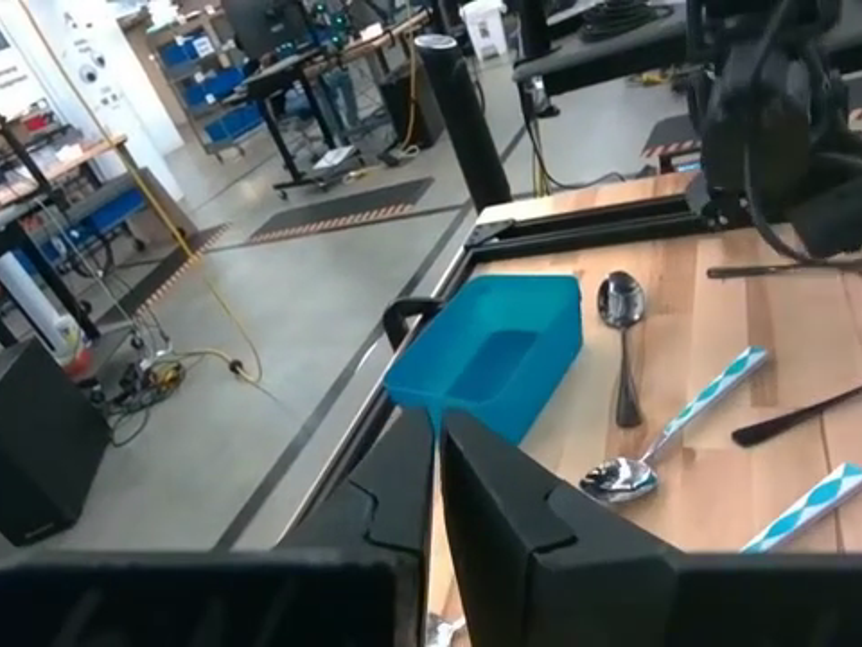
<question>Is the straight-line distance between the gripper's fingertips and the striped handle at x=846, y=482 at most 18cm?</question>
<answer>no</answer>
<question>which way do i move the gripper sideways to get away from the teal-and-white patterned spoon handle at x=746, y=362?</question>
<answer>left</answer>
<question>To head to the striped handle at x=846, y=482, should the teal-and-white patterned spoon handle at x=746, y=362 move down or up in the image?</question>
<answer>down</answer>
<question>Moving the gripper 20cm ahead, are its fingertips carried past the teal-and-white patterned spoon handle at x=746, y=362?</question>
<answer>no</answer>
